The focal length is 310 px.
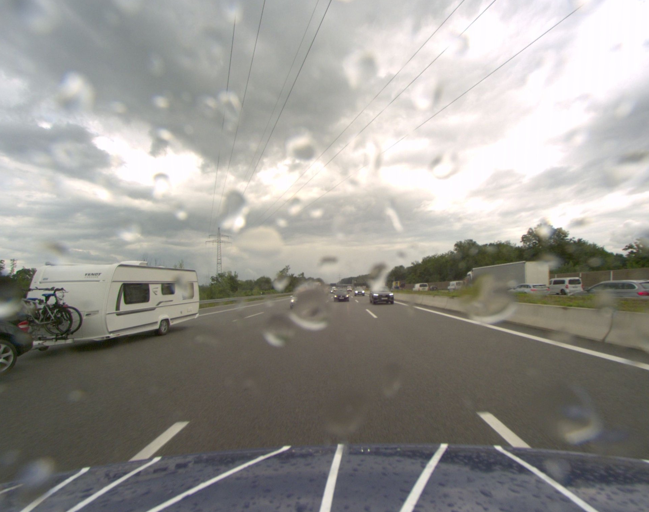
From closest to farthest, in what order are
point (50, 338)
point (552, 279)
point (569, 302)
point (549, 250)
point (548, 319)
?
point (50, 338) → point (548, 319) → point (569, 302) → point (552, 279) → point (549, 250)

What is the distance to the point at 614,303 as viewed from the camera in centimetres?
1138

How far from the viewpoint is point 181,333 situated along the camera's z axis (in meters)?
12.4

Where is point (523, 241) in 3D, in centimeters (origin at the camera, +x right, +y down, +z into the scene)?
(4171, -296, 6233)

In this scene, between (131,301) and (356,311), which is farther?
(356,311)

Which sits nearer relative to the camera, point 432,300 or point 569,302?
point 569,302

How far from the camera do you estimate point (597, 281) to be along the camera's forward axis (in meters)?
38.7

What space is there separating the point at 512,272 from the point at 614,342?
106ft

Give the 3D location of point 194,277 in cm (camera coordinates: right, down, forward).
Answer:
(-567, 99, 1382)

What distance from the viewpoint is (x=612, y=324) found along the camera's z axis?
6943 millimetres

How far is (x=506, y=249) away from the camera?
230ft

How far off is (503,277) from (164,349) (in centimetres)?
3904

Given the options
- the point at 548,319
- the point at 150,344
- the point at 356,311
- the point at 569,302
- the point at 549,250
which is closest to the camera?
the point at 548,319

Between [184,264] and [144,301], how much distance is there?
25.8 m

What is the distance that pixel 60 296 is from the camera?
8713 millimetres

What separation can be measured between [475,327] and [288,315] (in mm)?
11172

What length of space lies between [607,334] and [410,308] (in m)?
15.0

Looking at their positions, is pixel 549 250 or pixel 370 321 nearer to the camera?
pixel 370 321

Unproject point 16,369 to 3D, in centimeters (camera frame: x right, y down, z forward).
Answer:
(-628, 234, 641)

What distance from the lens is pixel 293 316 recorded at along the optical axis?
1831 cm

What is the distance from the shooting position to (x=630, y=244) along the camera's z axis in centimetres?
3863

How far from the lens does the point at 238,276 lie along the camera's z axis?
6190 centimetres

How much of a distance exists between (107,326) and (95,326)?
27 cm
